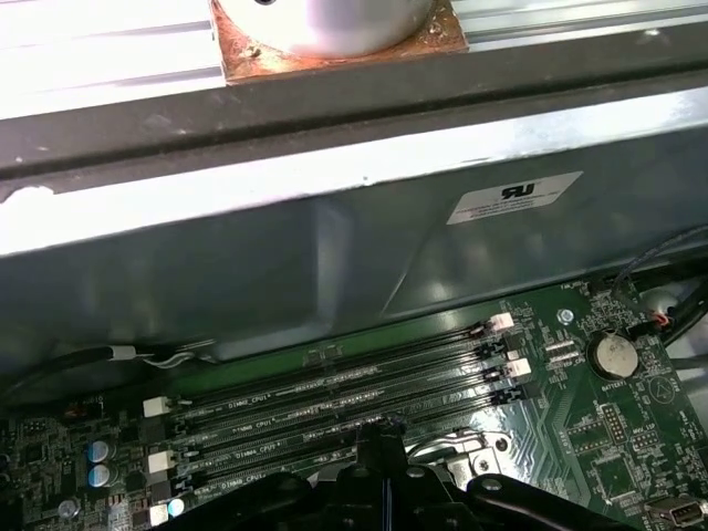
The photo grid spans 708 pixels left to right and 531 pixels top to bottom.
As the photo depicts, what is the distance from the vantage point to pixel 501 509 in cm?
10.1

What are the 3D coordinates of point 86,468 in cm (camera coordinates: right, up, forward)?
(-10.7, -7.9, 17.5)

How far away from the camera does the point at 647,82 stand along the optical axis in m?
0.068

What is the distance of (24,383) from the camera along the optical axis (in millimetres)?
133

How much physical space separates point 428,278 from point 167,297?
0.285ft

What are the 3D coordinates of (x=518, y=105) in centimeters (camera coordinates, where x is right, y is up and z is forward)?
(2.5, 2.5, 6.5)

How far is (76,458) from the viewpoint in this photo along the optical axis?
0.178 metres

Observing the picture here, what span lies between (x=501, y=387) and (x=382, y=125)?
0.534 ft

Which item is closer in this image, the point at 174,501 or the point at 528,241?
the point at 528,241

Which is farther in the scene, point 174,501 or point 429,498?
point 174,501

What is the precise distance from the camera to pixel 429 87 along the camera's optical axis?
0.205 feet

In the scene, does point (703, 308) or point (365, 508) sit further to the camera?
point (703, 308)

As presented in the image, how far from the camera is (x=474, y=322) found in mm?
208

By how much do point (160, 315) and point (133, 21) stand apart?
24.0 centimetres

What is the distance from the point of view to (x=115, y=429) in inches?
7.17

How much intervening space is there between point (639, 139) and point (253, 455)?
0.173 m

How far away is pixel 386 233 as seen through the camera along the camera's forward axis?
0.354 feet
